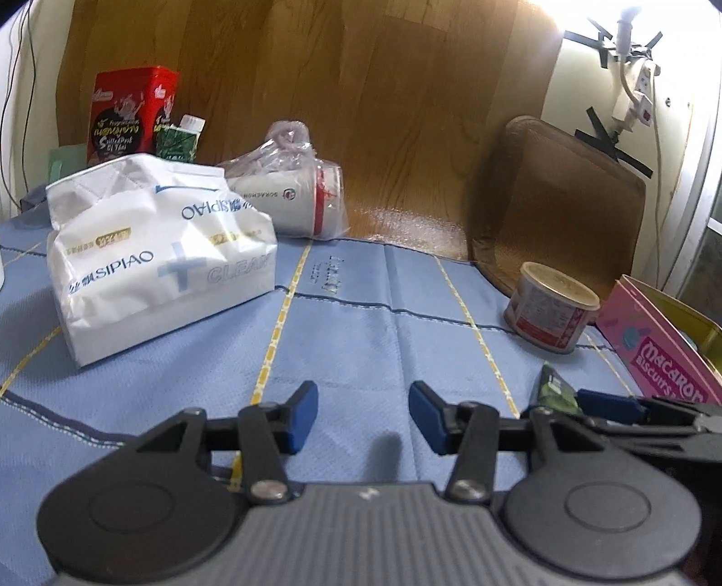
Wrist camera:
[request] quick check: the green carton at column 178, row 139 or the surface at column 562, row 113 closer to cam?
[reply] The green carton at column 178, row 139.
[request] hey which is further back, the blue cloth at column 360, row 325 or the white SIPIAO tissue pack at column 151, row 252
[reply] The blue cloth.
[request] Compute the depth of the red box at column 129, row 112 in camera coordinates.
[reply] 10.8 inches.
[request] How much distance separates the camera from the surface at column 274, row 552?
[reply] 1.6 inches.
[request] Can you tell how far the surface at column 372, row 35 is from the camera?
[reply] 14.1 inches.
